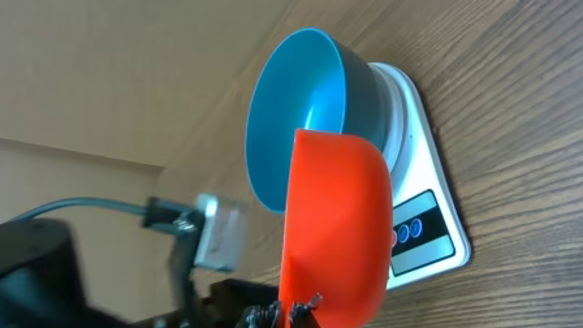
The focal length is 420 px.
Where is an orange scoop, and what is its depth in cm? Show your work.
Location: (337, 218)
Edges: (285, 227), (391, 235)
Span in pixels = sqrt((391 - 285)^2 + (235 - 227)^2) = 106 px
True span ≈ 2.9 cm
Depth = focal length * true span / span in pixels = 420 * 2.9 / 106 = 11.5 cm
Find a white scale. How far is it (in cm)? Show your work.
Location: (430, 250)
Edges: (414, 87), (430, 275)
Span in pixels = sqrt((430 - 414)^2 + (275 - 87)^2) = 189 px
True span ≈ 16.1 cm
Depth = focal length * true span / span in pixels = 420 * 16.1 / 189 = 35.8 cm
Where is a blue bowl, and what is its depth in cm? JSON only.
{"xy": [316, 94], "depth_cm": 43.8}
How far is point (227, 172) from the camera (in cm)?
73.0
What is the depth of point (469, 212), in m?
0.330
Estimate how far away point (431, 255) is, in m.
0.335
